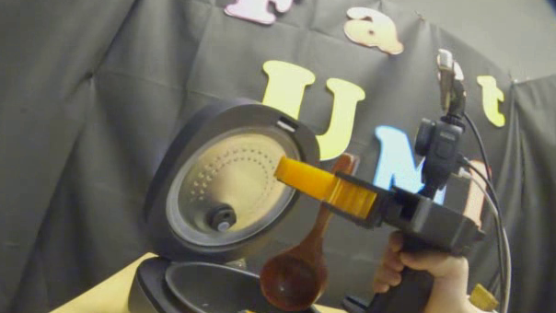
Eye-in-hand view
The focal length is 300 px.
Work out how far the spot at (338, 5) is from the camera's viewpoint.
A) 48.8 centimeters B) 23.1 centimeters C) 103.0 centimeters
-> C
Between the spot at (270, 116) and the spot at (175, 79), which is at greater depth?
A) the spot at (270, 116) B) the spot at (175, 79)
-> B
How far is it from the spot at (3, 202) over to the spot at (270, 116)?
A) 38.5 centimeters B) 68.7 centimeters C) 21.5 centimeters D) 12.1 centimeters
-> B
